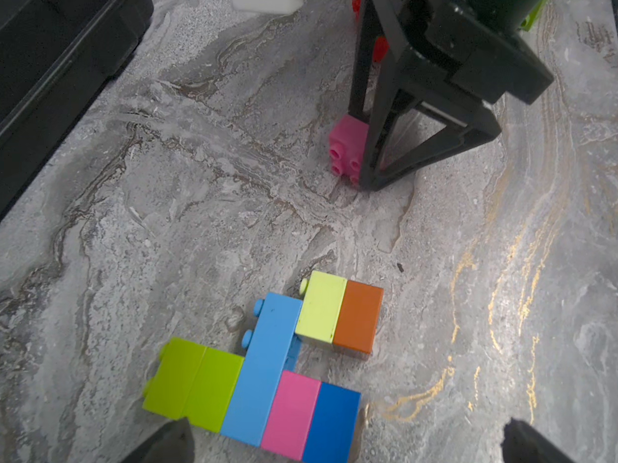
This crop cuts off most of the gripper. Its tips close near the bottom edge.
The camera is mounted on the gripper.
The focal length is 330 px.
Distance from the claw tips to the blue brick near <246, 419> is estimated at 7.3 cm.
Measured against the claw, the pink brick near <296, 396> lies left.
The arm's lateral step to align the jaws with the orange brick near <359, 315> is 0.6 cm to the right.
Only counting the approach direction, the orange brick near <359, 315> is forward of the fingertip plane by 7.2 cm.
The along-axis distance from the fingertips to the pink brick near <296, 396> works out to 4.6 cm.
